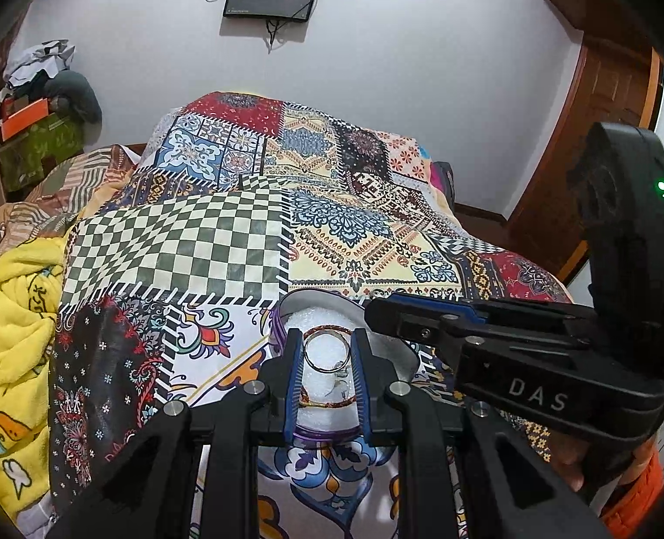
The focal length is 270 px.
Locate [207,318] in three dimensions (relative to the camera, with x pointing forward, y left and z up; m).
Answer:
(0.172, 0.087, -0.034)

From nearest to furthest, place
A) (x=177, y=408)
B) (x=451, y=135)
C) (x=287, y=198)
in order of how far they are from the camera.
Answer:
(x=177, y=408)
(x=287, y=198)
(x=451, y=135)

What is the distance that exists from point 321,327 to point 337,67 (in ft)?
4.46

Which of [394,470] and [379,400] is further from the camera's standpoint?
[394,470]

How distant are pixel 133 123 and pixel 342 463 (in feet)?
5.34

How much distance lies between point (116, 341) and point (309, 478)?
0.512 feet

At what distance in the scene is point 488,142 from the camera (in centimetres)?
145.3

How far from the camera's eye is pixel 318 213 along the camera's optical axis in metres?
0.26

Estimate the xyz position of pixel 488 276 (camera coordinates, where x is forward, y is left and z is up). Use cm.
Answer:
(27.2, -18.0, -0.8)

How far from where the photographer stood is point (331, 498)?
0.11m

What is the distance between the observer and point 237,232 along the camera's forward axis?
218mm

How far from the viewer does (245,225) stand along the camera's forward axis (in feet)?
0.73

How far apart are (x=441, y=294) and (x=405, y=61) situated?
1.41 metres

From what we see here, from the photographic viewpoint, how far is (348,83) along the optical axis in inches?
44.34

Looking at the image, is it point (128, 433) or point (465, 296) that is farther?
point (465, 296)

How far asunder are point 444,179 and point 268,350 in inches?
60.59

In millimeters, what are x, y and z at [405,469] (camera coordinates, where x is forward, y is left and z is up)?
(48, -17, -47)

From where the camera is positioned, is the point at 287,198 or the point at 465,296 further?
the point at 287,198

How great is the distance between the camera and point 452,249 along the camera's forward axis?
314 millimetres

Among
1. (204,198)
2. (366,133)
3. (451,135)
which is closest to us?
(204,198)

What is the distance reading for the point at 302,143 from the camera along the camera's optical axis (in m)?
0.57

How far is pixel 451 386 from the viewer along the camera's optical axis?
0.612ft

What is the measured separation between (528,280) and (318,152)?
49.6 cm
